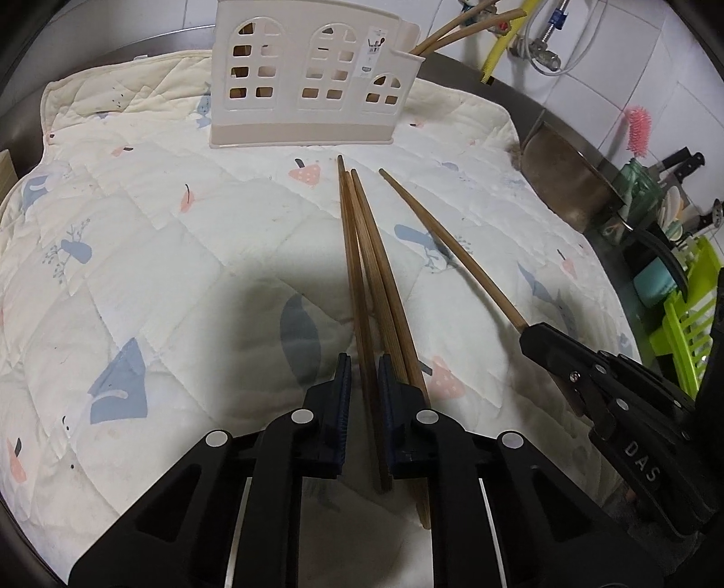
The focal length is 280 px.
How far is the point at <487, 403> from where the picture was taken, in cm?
13 centimeters.
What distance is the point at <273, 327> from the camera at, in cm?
13 centimeters.
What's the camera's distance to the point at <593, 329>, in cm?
20 centimeters.
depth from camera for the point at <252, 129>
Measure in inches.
8 inches.
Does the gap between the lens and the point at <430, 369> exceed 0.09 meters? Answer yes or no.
Yes.
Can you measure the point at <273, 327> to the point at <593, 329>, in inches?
11 inches.
